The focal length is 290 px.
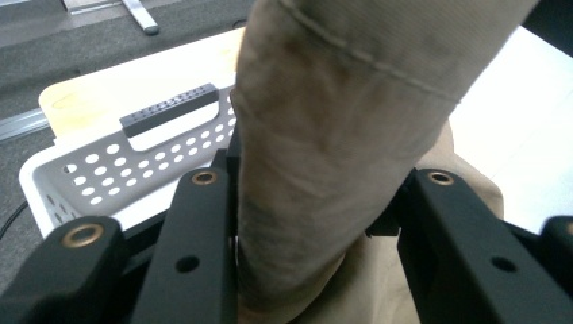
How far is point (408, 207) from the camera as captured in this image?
81mm

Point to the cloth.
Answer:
[325, 135]

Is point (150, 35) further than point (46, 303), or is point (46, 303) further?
point (150, 35)

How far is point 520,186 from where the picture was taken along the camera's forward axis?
0.36 meters

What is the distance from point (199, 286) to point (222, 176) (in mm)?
36

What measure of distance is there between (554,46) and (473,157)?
0.43m

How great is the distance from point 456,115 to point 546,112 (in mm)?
173

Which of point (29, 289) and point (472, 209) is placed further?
point (472, 209)

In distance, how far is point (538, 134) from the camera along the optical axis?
0.42 m

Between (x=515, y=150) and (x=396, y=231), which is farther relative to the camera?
(x=515, y=150)

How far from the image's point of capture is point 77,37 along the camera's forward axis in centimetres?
126.7

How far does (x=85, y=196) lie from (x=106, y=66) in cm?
121.6

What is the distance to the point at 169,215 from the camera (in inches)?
2.59

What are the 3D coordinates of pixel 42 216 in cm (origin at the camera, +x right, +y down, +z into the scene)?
(-14.0, 3.1, 16.7)

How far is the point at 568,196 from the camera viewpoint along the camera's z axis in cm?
36.4

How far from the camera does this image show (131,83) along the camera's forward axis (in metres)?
0.36

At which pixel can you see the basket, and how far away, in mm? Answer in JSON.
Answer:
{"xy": [102, 169], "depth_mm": 220}

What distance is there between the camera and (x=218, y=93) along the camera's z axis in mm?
246

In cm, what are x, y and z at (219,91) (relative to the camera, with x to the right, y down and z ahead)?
(-5.6, -5.9, 24.5)
